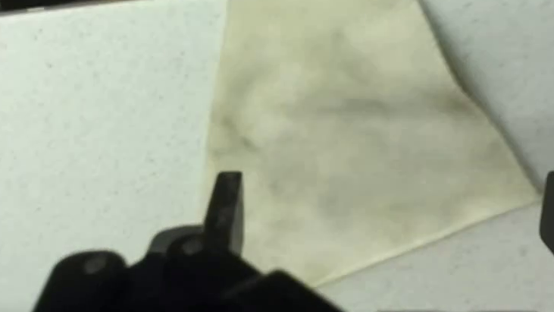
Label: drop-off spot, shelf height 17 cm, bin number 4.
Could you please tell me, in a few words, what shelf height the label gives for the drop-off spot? 17 cm
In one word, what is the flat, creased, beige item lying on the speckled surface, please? Cloth
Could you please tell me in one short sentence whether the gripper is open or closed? The gripper is open.
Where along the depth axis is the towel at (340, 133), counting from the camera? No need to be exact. Roughly 35 centimetres.
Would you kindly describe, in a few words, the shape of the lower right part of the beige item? A pointed corner
